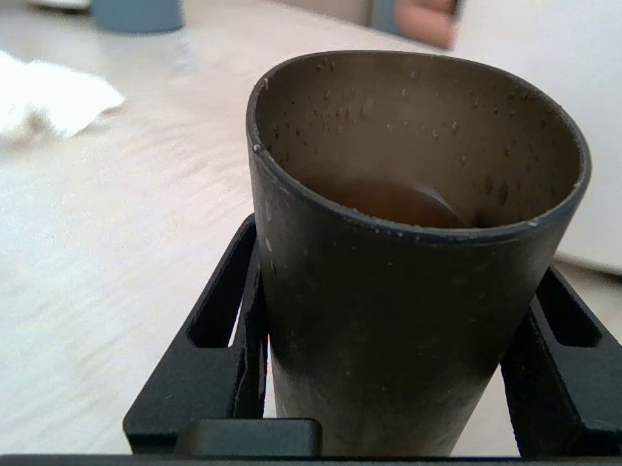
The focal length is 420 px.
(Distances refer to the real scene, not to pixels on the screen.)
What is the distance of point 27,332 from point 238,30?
59.6 cm

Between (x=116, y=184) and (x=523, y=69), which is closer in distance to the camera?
(x=523, y=69)

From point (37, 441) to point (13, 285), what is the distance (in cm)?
9.8

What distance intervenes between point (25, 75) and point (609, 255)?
0.450 metres

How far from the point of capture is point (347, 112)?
0.367ft

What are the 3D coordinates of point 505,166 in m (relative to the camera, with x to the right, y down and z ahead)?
(0.048, -0.016, 0.101)

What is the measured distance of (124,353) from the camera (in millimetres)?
194

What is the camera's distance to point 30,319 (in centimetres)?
20.9

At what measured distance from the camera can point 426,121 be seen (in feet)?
0.371

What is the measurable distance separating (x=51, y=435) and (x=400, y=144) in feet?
0.545

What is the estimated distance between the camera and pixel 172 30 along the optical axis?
0.635m

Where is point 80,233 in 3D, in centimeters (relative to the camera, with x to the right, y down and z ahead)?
(-14.0, 0.1, 26.4)

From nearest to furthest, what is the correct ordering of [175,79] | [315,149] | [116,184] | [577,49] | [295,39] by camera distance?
[315,149] → [577,49] → [116,184] → [175,79] → [295,39]

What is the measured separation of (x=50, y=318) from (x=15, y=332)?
0.57 inches

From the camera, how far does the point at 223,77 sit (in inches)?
19.89

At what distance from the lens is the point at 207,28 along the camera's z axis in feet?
2.188

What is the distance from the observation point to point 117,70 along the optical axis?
0.505m

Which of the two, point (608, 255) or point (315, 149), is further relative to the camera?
point (608, 255)

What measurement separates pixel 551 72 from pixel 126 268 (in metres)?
0.249

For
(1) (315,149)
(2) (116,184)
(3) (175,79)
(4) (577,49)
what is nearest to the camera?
(1) (315,149)

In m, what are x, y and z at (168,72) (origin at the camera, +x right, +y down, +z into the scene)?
(-0.166, -0.189, 0.507)

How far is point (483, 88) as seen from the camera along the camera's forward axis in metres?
0.101
